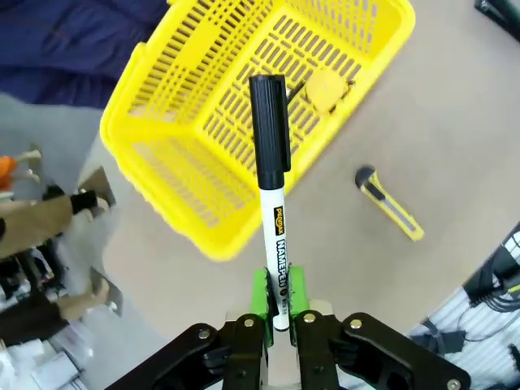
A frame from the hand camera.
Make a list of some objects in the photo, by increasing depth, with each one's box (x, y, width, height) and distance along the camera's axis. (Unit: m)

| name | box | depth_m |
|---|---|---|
| dark blue cloth | [0, 0, 167, 108] | 0.381 |
| yellow box cutter | [355, 165, 69, 76] | 0.430 |
| yellow plastic basket | [101, 0, 313, 261] | 0.472 |

